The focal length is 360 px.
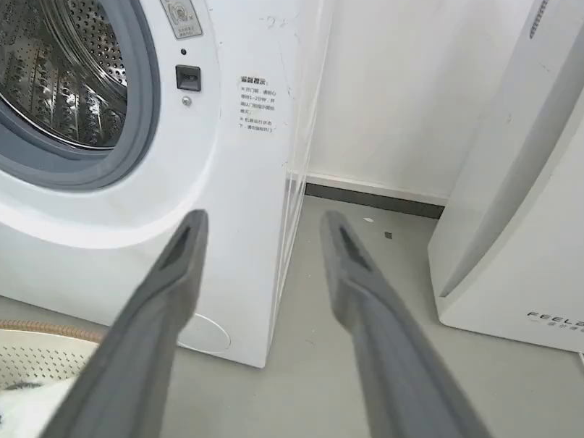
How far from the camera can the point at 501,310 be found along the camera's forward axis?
2.124ft

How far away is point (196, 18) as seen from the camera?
10.84 inches

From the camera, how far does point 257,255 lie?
1.355 feet

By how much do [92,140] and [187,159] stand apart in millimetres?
231

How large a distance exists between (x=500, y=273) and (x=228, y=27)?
0.546 meters

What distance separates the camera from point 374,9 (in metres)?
0.681

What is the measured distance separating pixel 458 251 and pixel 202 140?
510 millimetres

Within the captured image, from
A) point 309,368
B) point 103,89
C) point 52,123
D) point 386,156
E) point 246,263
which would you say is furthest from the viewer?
point 386,156

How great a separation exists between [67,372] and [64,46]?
0.519 m

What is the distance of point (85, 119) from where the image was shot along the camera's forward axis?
1.703 ft

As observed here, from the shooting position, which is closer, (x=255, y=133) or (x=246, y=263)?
(x=255, y=133)

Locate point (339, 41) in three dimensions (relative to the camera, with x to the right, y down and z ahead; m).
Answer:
(0.099, -0.367, 0.729)

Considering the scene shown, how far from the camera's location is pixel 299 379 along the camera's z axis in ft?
2.001

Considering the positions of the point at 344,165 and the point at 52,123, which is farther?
the point at 344,165

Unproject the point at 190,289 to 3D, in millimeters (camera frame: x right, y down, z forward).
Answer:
(-27, 19, 95)

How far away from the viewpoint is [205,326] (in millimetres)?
533

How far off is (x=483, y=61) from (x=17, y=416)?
94.4cm

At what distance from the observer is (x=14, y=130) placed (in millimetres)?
466

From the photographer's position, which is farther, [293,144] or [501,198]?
[501,198]

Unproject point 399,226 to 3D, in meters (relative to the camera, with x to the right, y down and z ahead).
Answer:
(0.273, 0.019, 0.940)

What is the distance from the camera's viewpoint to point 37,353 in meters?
0.484

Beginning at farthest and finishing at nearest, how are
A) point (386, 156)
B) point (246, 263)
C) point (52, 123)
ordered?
1. point (386, 156)
2. point (52, 123)
3. point (246, 263)

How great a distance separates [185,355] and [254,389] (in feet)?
0.428
